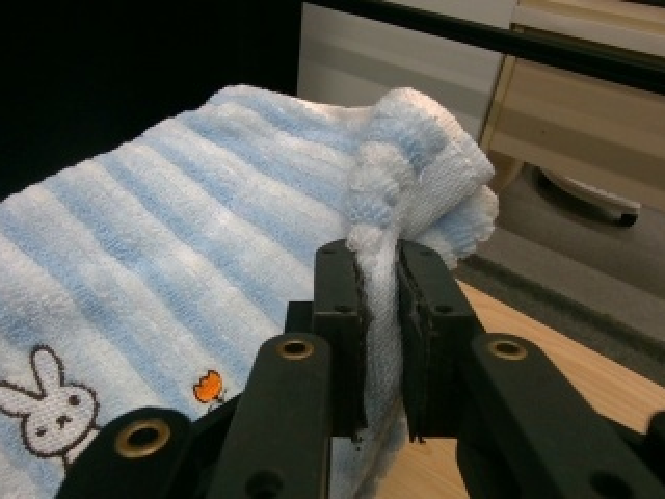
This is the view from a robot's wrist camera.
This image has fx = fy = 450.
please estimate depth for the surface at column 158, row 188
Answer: The camera is 150 mm from the surface at column 158, row 188.
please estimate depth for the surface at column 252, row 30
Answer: The camera is 1264 mm from the surface at column 252, row 30.
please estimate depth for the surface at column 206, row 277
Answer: The camera is 129 mm from the surface at column 206, row 277.
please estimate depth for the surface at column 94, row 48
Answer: The camera is 1023 mm from the surface at column 94, row 48.
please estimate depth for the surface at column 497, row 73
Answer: The camera is 1225 mm from the surface at column 497, row 73.
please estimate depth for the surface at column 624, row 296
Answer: The camera is 1364 mm from the surface at column 624, row 296.
